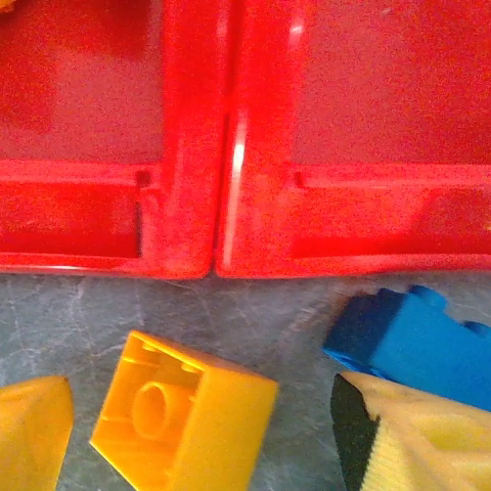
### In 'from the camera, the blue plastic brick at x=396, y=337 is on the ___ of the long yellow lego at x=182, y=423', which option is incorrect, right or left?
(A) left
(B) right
A

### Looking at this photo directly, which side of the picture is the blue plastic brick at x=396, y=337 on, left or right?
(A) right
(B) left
A

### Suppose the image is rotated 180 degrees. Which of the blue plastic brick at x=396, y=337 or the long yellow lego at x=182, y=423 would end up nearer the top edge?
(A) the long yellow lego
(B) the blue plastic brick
A

